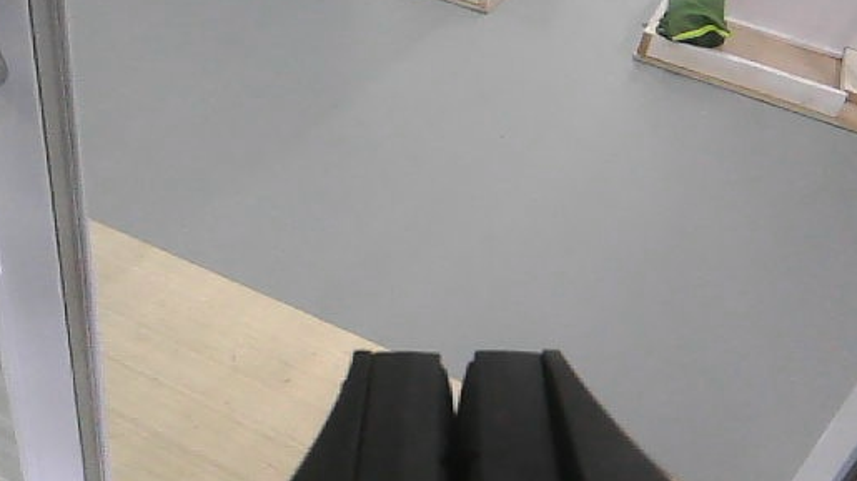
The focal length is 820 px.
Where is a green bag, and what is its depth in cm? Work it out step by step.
Pixel: (693, 19)
Edge pixels: (666, 13), (724, 13)
Span in pixels = 724 - 666 = 58 px
Actual span ≈ 18.1 cm
Depth = focal length × actual span / span in pixels = 820 × 18.1 / 58 = 255.9 cm
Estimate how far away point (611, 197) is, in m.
1.914
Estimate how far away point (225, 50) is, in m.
2.181
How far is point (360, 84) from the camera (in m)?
2.145
